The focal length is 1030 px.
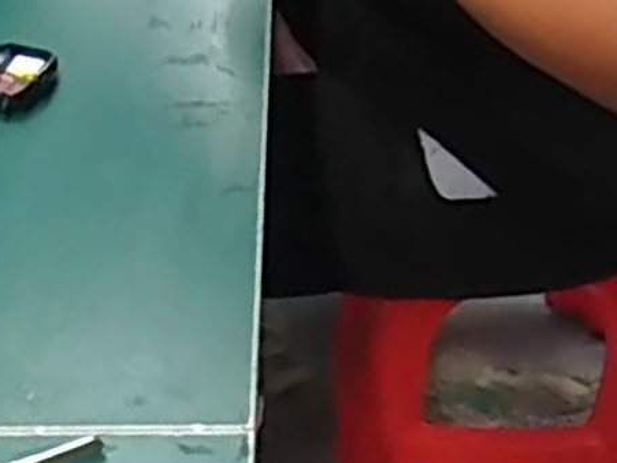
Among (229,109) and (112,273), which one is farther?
(229,109)

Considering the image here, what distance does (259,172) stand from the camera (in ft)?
1.558

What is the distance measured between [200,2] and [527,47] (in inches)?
7.33

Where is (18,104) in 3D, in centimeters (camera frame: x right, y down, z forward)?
(-14.4, -6.2, 51.4)

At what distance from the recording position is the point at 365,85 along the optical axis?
0.796m

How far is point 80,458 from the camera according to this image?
14.05 inches

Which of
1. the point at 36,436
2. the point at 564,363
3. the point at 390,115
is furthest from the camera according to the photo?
the point at 564,363

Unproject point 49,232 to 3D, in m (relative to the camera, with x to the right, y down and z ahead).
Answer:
(-0.117, 0.001, 0.465)

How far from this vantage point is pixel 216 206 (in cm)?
46.9

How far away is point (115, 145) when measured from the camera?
0.513m

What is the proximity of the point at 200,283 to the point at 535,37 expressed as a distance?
0.712 ft

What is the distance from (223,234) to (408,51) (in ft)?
1.105

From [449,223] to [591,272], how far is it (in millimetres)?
126

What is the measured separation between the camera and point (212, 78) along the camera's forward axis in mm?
540

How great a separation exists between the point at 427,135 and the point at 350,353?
0.380m

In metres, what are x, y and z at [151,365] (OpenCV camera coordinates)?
(-0.062, 0.052, 0.397)

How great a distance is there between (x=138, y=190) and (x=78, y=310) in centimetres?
8.4

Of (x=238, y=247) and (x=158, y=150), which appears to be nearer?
(x=238, y=247)

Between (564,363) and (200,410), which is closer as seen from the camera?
(200,410)

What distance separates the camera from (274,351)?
1.297 m

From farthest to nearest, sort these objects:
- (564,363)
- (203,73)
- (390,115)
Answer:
(564,363) → (390,115) → (203,73)

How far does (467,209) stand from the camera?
2.471 ft

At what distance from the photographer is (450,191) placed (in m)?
0.750
